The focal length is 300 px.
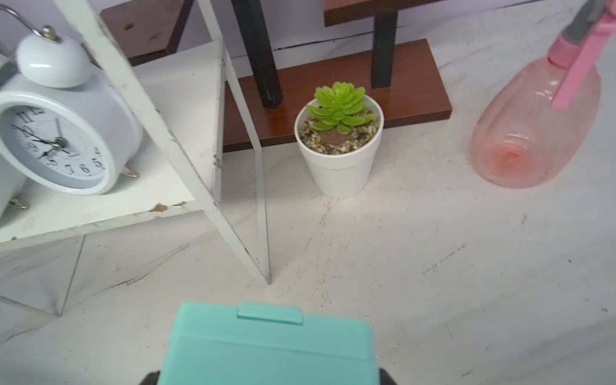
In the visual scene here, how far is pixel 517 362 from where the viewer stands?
274mm

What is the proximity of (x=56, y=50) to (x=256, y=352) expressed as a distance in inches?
7.41

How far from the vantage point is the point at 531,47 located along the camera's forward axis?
1.591ft

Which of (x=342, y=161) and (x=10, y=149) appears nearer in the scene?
(x=10, y=149)

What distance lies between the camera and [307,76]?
19.99 inches

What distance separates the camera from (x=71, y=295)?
355mm

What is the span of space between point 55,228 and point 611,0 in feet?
1.312

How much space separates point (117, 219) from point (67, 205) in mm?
55

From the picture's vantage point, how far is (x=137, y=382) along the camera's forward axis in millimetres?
288

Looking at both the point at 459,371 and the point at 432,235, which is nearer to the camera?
the point at 459,371

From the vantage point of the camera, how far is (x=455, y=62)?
0.493 metres

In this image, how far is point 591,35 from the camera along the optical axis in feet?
0.783

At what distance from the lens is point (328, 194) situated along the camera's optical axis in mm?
383

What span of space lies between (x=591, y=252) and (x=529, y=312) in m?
0.083

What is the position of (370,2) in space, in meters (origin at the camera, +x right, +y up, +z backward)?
(0.055, 0.166, -0.309)

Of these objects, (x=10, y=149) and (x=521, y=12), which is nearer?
(x=10, y=149)

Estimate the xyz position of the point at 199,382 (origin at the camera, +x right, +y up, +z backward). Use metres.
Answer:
(-0.027, -0.044, -0.068)
